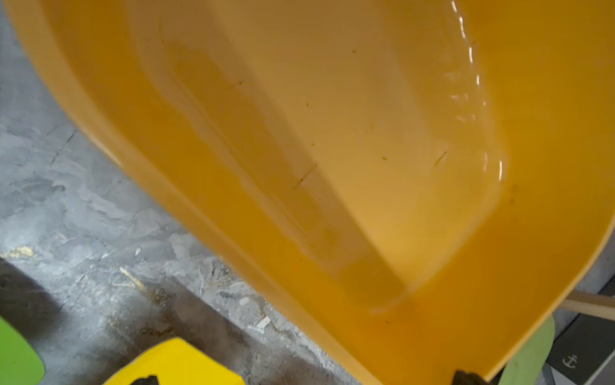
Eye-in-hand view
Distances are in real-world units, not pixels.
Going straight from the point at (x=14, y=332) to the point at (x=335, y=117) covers 15.5 cm.
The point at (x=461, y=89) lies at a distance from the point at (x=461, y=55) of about 1.7 cm.
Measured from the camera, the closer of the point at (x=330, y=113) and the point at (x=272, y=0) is the point at (x=272, y=0).
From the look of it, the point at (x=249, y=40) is 13.1 cm from the camera.
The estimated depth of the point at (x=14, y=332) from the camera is 11.2 cm.
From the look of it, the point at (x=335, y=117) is 15.5 cm from the camera.
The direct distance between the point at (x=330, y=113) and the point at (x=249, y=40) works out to 4.7 cm.
